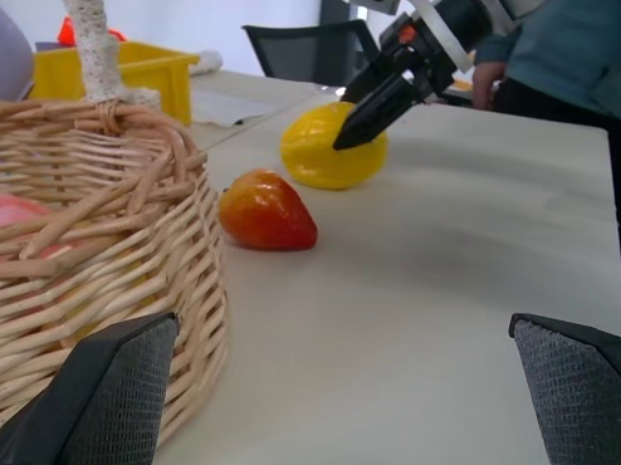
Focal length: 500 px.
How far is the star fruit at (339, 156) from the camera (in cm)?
41.3
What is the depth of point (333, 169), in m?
0.414
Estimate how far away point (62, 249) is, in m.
0.141
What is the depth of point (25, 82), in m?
0.450
